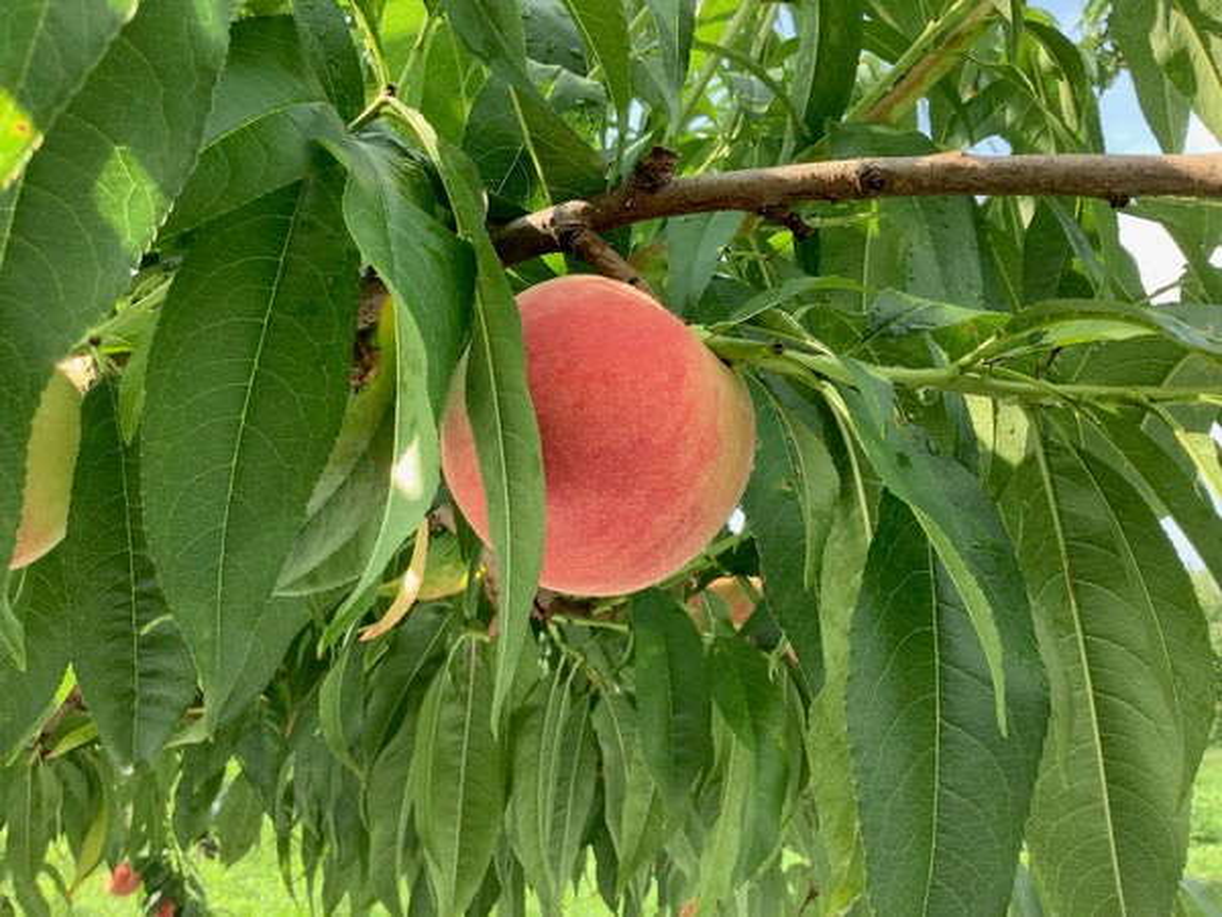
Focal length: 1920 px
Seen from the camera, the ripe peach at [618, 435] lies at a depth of 465 millimeters.
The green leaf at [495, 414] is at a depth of 403 millimeters.
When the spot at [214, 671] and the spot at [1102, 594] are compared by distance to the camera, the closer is the spot at [214, 671].
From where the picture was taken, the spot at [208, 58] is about 339 millimeters away.
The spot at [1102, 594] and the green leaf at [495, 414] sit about 207 millimeters from each other.
